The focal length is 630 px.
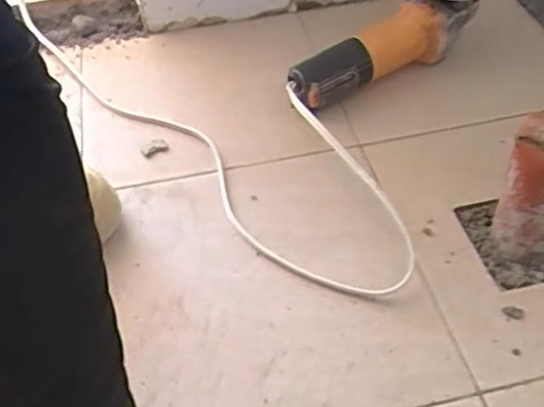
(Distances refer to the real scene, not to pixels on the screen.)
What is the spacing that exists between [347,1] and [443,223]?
1.338 ft

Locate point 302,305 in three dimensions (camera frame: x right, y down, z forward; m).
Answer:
(0.026, 0.089, 0.551)

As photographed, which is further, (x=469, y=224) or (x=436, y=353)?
(x=469, y=224)

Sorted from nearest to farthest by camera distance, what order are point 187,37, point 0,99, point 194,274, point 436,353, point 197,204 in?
1. point 0,99
2. point 436,353
3. point 194,274
4. point 197,204
5. point 187,37

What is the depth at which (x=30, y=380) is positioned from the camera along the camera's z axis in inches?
11.54

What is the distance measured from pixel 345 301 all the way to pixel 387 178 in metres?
0.16

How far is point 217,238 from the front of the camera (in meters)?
0.61

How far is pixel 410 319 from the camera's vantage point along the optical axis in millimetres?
533

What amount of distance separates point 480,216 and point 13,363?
45.2 centimetres

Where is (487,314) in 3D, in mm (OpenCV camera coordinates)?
(181, 93, 531)

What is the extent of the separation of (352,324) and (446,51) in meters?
0.37

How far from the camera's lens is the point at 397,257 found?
569 millimetres

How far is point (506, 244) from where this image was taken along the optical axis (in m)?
0.56

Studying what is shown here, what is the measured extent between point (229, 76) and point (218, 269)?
0.31 meters

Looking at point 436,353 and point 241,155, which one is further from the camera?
point 241,155

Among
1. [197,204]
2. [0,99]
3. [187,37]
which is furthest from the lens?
[187,37]

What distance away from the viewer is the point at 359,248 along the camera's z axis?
0.59 metres

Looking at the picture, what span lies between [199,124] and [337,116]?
15.7 cm

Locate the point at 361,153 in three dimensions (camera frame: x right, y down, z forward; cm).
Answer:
(9.7, -5.4, 68.2)

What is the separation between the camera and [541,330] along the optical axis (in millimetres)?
516

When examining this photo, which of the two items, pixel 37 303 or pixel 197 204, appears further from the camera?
pixel 197 204

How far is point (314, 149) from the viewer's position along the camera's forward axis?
0.68m

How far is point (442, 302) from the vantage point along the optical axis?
0.54m
